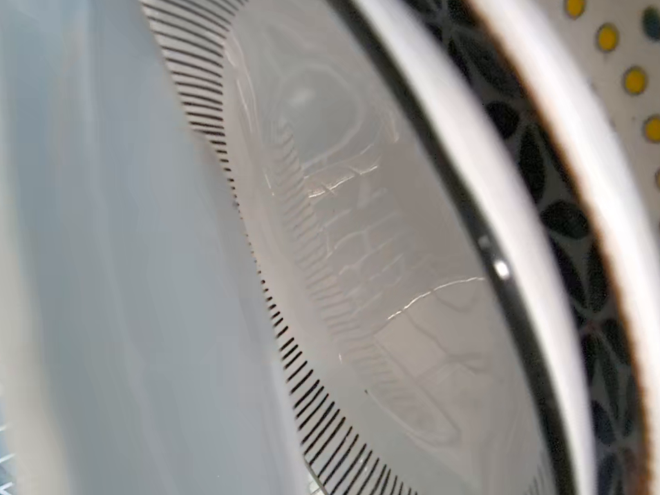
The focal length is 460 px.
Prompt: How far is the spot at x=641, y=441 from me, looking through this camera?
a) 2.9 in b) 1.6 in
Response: a)

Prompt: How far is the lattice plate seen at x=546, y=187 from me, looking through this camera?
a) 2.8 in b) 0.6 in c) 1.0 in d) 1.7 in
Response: a)

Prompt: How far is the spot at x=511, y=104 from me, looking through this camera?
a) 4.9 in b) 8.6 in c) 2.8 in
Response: c)

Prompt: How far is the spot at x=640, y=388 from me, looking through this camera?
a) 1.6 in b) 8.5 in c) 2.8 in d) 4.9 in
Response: c)

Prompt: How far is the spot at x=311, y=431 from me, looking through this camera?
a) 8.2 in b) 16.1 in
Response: a)

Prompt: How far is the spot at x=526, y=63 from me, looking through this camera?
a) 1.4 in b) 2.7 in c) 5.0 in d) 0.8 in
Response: b)

